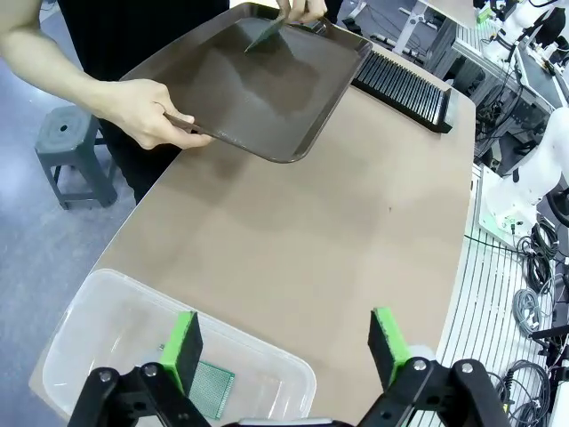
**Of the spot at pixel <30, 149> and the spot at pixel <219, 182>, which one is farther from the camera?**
the spot at pixel <30, 149>

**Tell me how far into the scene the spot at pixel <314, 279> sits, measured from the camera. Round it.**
0.52 meters

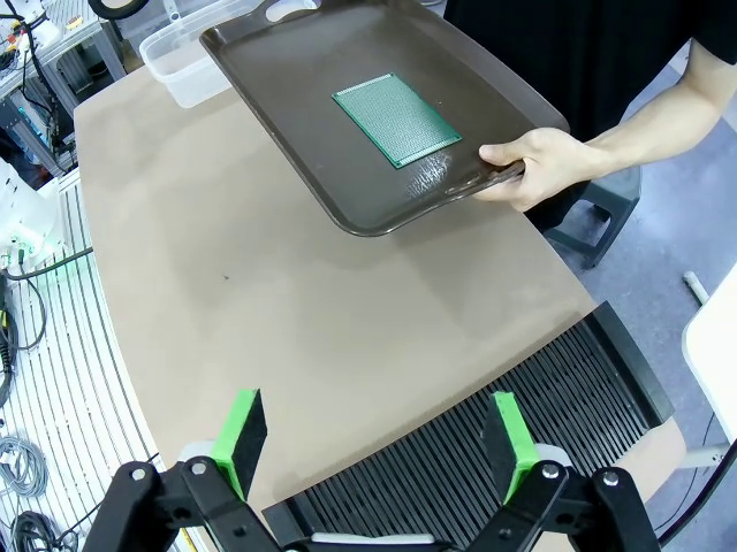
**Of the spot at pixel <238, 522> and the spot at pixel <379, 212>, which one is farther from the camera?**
the spot at pixel <379, 212>

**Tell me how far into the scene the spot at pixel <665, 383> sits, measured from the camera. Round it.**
1.27 meters

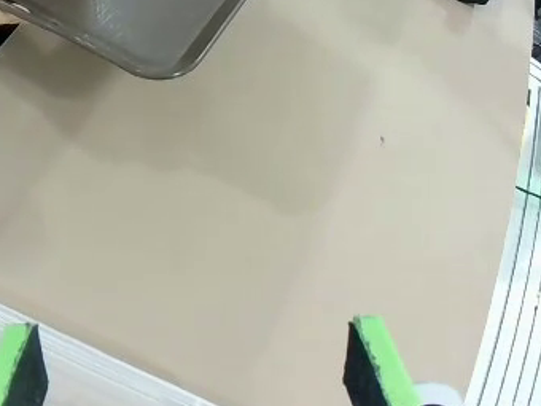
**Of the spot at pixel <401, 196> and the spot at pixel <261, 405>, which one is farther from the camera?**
the spot at pixel <401, 196>

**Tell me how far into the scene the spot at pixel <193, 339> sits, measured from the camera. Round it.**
0.49 meters

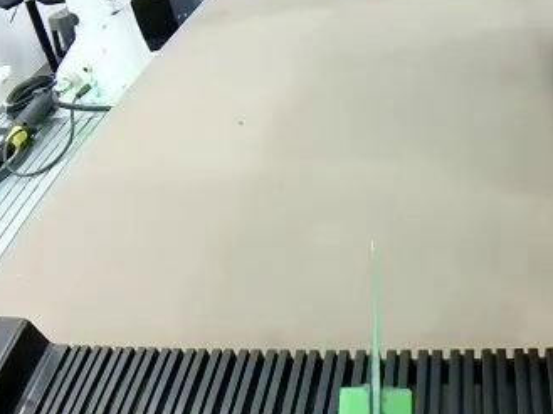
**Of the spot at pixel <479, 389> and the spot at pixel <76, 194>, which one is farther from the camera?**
the spot at pixel <76, 194>

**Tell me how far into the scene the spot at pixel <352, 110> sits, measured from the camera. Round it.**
0.55 meters

